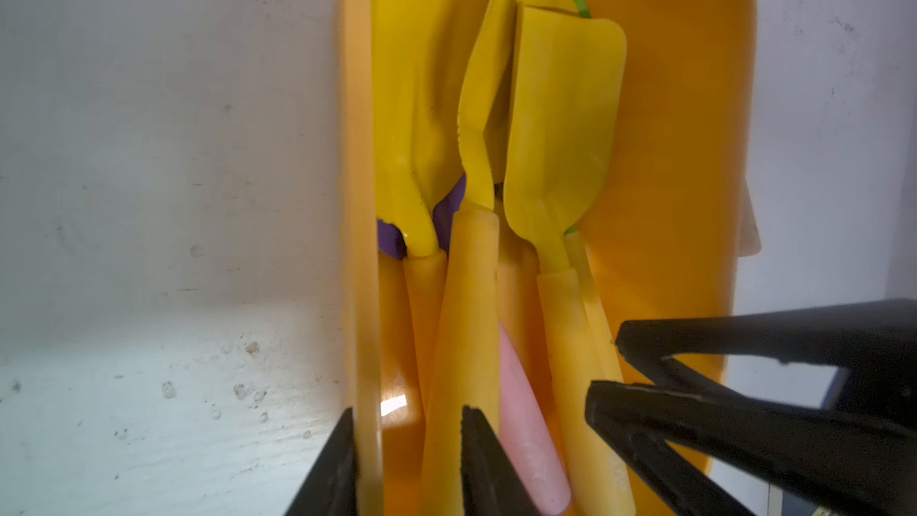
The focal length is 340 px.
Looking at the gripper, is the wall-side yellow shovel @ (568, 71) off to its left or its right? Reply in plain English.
Aligning the TCP with the wall-side yellow shovel @ (568, 71) requires a shift to the right.
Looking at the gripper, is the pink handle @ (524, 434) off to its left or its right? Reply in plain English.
Aligning the TCP with the pink handle @ (524, 434) requires a shift to the right.
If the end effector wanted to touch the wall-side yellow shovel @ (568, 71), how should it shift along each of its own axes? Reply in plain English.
The hand-frame displacement from the fingertips to the wall-side yellow shovel @ (568, 71) is 2.4 inches to the right, 3.1 inches up and 3.7 inches forward.
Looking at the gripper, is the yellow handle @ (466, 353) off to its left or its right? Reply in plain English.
Aligning the TCP with the yellow handle @ (466, 353) requires a shift to the right.
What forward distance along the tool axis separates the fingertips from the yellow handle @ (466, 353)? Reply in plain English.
Measured along the approach axis, the fingertips are short of the yellow handle @ (466, 353) by 1.1 inches.
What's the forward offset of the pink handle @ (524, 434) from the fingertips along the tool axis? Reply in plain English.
Depth-wise, along the approach, the pink handle @ (524, 434) lies in front of the fingers by 1.3 inches.
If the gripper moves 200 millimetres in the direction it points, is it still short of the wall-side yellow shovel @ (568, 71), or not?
Nope.
